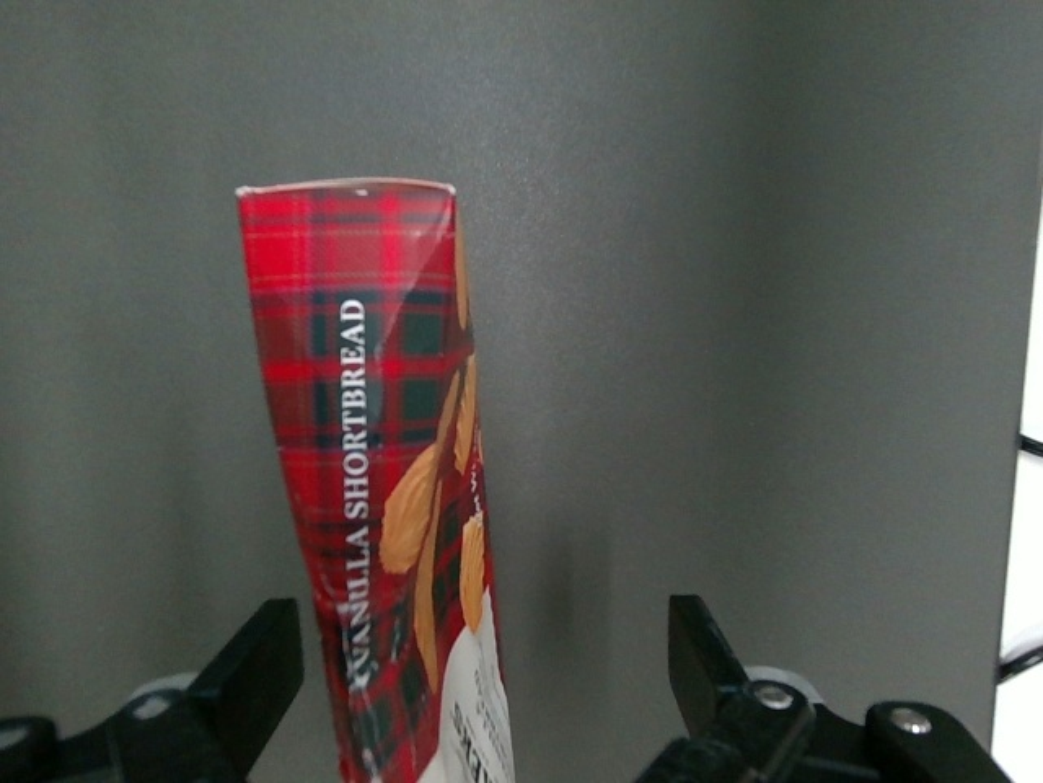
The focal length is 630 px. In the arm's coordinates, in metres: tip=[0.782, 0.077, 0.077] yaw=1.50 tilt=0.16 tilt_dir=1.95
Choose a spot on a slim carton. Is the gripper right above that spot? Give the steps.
Slim carton: pixel (383, 490)
Spot straight below the gripper: (472, 563)
Gap right in the image ≈ -0.020 m
Gap up in the image ≈ 0.040 m
Image right, in the arm's axes = (cos(yaw), sin(yaw)) = (cos(1.50), sin(1.50)) = (0.071, 0.997)
Image up, in the arm's axes = (-sin(yaw), cos(yaw)) = (-0.997, 0.071)
Move = gap right × image right + gap up × image up = -0.020 × (0.071, 0.997) + 0.040 × (-0.997, 0.071) = (-0.041, -0.017) m
Target = tip + move = (0.782, 0.077) + (-0.041, -0.017) = (0.741, 0.060) m
Distance to move = √((-0.041)² + (-0.017)²) = 0.044 m
Lined up (within 0.02 m)? 0.044 ≥ 0.02, so no
